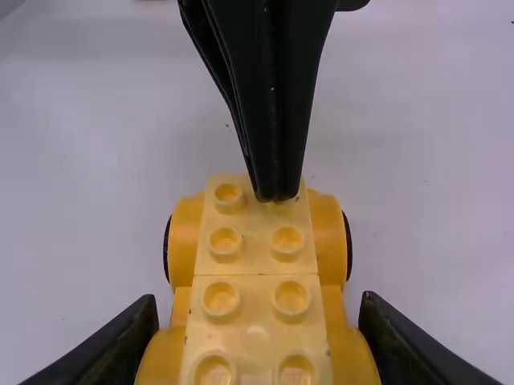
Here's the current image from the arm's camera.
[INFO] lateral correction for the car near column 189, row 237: left
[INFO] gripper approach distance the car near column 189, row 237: 1 cm
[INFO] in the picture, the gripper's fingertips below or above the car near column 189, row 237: below
